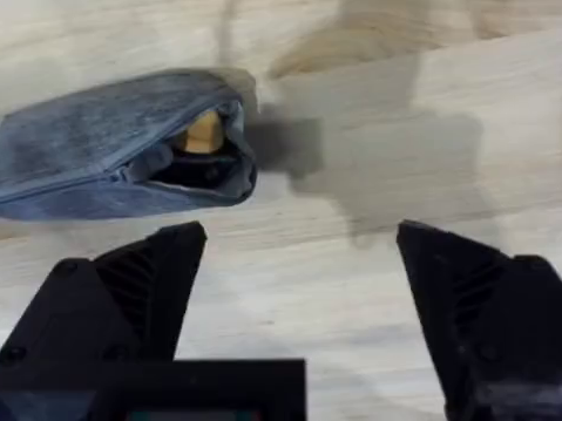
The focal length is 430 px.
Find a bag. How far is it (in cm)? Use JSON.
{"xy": [88, 156], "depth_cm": 26.8}
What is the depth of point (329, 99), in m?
0.322
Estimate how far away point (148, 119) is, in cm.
25.5
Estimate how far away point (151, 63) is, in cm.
31.9
